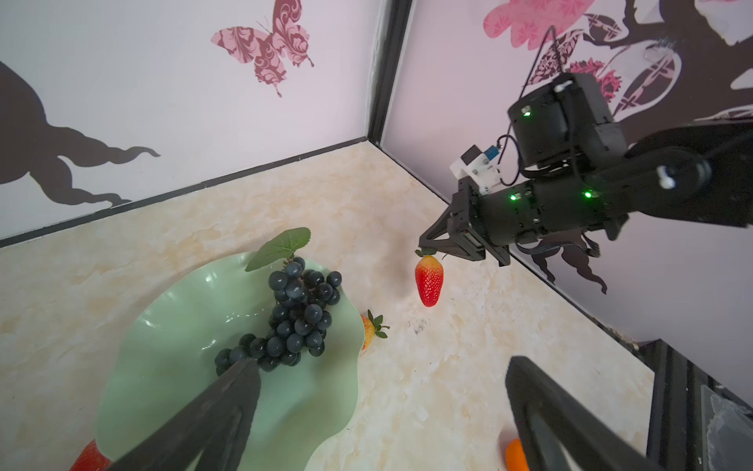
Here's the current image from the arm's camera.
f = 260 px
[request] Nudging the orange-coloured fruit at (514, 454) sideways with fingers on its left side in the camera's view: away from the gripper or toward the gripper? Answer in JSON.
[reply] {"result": "away from the gripper"}
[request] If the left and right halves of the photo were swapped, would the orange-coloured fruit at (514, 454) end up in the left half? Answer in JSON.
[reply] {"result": "yes"}
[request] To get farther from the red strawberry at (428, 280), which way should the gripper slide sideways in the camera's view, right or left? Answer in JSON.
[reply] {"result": "left"}
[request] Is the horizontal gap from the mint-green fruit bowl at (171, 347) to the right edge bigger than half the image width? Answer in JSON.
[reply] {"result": "yes"}
